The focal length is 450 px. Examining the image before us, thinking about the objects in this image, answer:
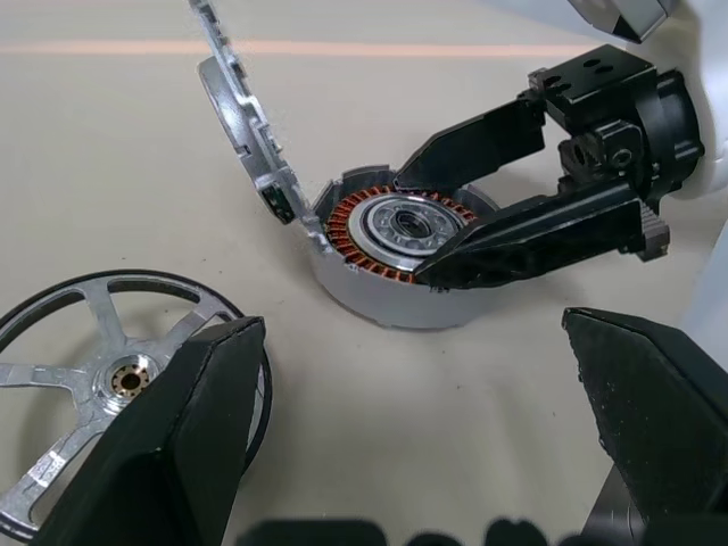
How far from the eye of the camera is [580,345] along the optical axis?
9.9 cm

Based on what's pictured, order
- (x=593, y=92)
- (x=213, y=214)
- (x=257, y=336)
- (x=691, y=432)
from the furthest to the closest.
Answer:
(x=213, y=214)
(x=593, y=92)
(x=257, y=336)
(x=691, y=432)

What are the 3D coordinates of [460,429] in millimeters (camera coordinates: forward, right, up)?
(149, 32, -51)

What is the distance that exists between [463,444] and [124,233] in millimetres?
155

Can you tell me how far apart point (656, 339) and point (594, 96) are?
9.7 centimetres

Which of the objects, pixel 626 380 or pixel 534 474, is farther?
pixel 534 474

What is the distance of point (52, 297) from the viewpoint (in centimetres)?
13.1

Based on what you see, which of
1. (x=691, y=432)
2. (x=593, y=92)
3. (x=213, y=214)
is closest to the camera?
(x=691, y=432)

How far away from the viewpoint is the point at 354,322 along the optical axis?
0.172 metres

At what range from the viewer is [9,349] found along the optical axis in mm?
137

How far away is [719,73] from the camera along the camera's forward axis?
13.8 centimetres

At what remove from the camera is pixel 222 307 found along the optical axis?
5.78 inches

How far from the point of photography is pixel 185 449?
62 millimetres

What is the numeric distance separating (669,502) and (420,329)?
0.111 m

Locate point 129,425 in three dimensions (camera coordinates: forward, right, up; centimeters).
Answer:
(6.2, -3.3, -2.1)

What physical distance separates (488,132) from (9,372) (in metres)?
0.188

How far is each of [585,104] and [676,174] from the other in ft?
0.136

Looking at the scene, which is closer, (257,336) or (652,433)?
(652,433)

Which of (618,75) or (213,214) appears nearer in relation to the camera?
(618,75)

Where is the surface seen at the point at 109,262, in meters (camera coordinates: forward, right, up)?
(0.171, -0.098, 0.006)

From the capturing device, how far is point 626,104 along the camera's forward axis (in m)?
0.141

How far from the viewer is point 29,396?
13.0cm

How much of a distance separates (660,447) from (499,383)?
0.093 metres
